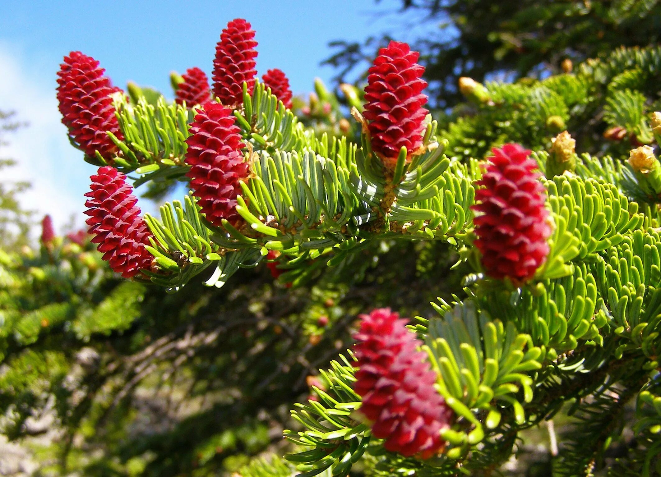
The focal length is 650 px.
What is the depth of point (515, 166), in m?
0.150
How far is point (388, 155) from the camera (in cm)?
17.3
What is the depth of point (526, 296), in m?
0.163
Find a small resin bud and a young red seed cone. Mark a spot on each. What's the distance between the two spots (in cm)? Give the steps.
Small resin bud: at (561, 155), depth ≈ 23.2 cm
Young red seed cone: at (399, 387), depth ≈ 13.9 cm
Gap across the image ≈ 9.2 cm
Depth gap = 23.2 − 13.9 = 9.3 cm
Total distance = √(gap across the image² + depth gap²) = √(9.2² + 9.3²) = 13.1 cm
